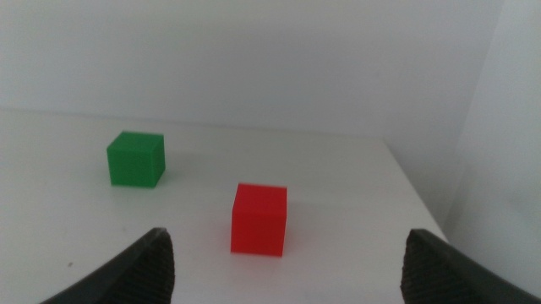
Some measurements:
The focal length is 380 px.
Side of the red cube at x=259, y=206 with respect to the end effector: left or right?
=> Left, that's it.
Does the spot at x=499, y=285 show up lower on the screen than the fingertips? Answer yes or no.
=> Yes.
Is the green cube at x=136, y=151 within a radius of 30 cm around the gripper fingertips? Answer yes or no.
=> No
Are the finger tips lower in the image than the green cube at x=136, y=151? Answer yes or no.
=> Yes.
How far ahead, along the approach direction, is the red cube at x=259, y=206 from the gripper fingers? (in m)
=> Around 0.219 m to go.
